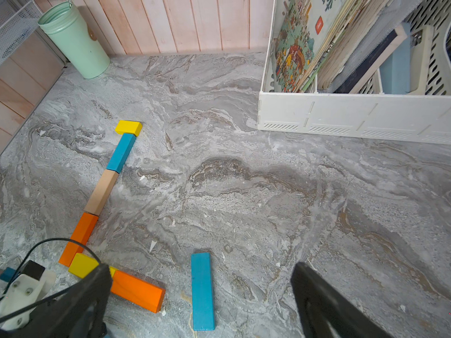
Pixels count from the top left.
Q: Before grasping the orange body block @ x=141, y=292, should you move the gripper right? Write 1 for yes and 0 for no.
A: 0
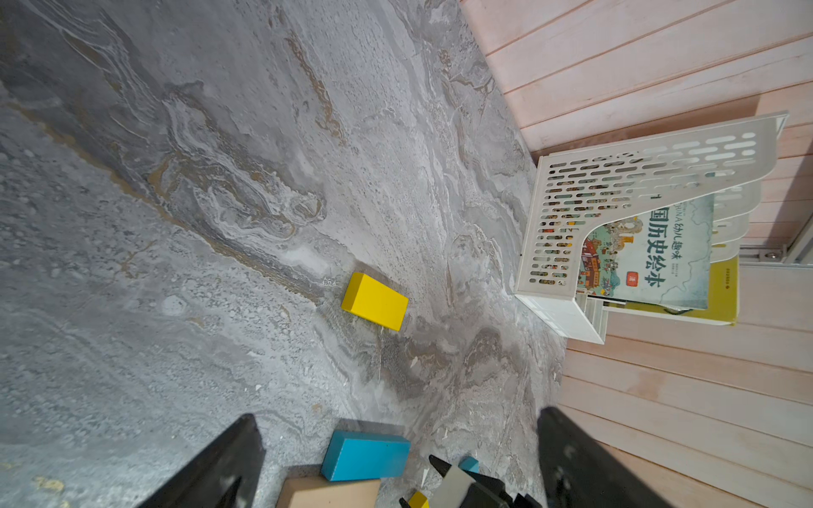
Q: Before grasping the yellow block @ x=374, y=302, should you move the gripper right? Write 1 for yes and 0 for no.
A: 0
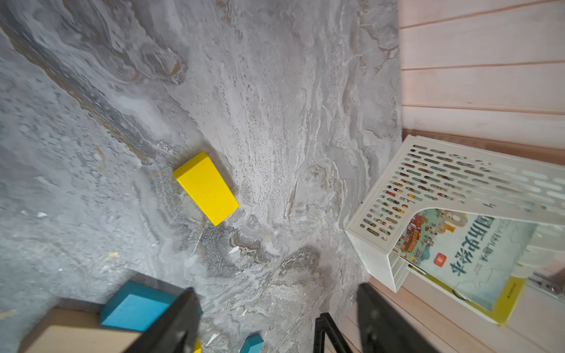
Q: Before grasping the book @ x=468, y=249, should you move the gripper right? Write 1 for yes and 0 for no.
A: 1
